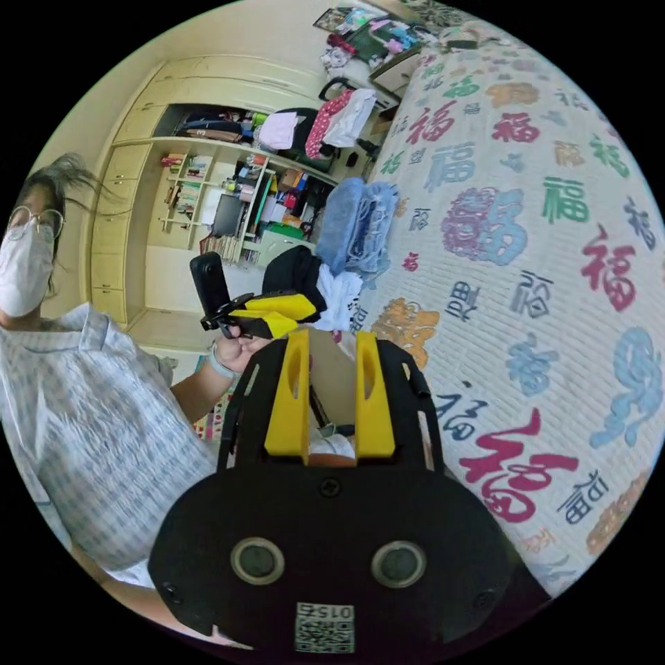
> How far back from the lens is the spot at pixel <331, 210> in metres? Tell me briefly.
Roughly 0.55 m.
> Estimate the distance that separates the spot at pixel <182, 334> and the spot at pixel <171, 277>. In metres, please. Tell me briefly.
About 0.91 m.
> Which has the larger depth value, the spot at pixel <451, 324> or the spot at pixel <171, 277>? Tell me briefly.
Farther: the spot at pixel <171, 277>
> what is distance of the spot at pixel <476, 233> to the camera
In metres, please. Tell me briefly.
About 0.28 m.
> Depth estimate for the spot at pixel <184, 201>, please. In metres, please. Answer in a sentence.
That's 1.59 m.
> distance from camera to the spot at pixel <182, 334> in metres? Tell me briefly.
Somewhere near 2.00 m.
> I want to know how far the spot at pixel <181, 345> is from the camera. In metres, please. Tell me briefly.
Roughly 1.81 m.
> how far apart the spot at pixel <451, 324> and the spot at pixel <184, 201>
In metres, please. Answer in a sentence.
I get 2.91 m.
